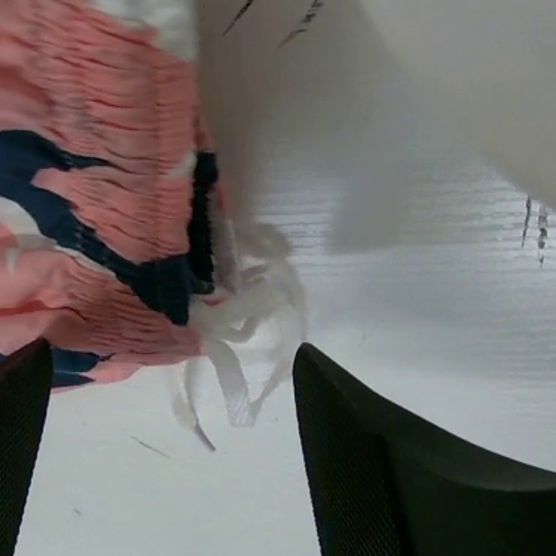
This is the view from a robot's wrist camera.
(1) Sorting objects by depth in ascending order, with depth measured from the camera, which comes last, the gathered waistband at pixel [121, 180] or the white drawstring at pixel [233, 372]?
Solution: The white drawstring.
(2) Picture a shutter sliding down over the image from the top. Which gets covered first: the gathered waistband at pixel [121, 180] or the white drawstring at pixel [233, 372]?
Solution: The gathered waistband.
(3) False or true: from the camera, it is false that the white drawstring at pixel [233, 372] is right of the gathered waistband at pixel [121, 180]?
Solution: False.
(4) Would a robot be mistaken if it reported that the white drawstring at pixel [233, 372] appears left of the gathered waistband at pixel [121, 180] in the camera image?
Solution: Yes.
